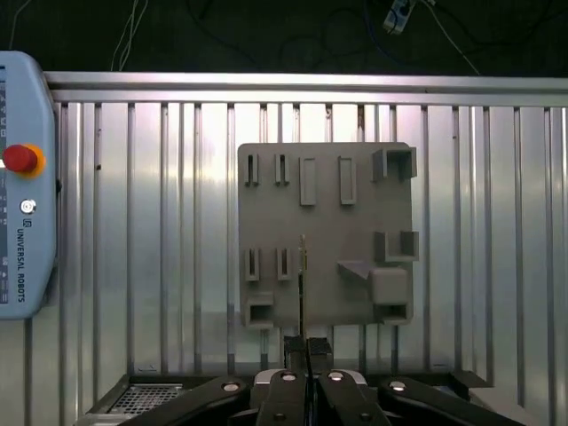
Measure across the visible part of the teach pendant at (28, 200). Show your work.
Actual size ≈ 28.8 cm
Opposite edges: (28, 56), (28, 317)
Apparent size = 317 - 56 = 261 px
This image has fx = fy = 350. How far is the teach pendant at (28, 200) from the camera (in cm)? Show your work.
Depth = focal length * actual size / apparent size = 350 * 28.8 / 261 = 38.6 cm
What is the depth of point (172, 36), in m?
1.244
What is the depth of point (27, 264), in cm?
37.9
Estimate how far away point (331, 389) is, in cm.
10.6
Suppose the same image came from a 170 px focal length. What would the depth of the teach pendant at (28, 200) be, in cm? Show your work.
Depth = focal length * actual size / apparent size = 170 * 28.8 / 261 = 18.8 cm
